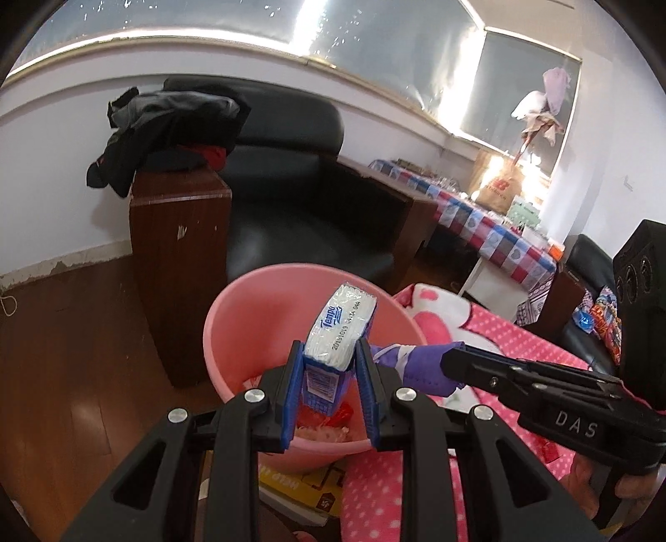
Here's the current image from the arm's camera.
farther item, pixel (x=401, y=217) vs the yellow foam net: no yellow foam net visible
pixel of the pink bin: (x=249, y=317)
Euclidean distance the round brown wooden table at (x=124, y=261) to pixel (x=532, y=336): can't see any round brown wooden table
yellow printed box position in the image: (x=308, y=485)
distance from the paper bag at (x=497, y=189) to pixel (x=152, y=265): 180.1 cm
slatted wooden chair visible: NO
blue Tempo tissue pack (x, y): (x=339, y=329)
